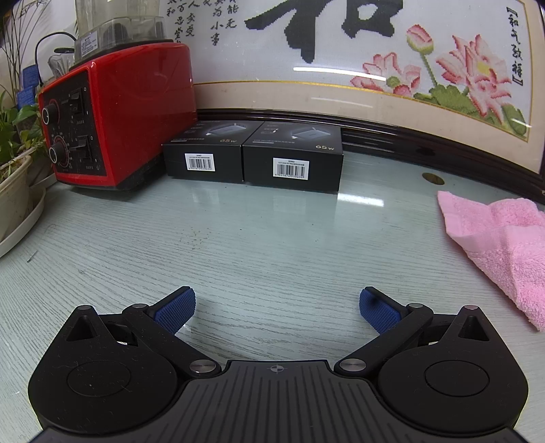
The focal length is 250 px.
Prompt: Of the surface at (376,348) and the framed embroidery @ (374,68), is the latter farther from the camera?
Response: yes

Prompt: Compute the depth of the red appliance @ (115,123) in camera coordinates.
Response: around 0.205 m

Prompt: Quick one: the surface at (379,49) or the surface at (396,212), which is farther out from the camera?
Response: the surface at (379,49)

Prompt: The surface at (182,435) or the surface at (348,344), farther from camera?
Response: the surface at (348,344)

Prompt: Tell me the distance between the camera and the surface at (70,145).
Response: around 0.218 m

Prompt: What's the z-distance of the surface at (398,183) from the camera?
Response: around 0.294 m

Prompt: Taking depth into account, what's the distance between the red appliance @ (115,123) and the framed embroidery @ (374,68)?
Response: around 0.348 m

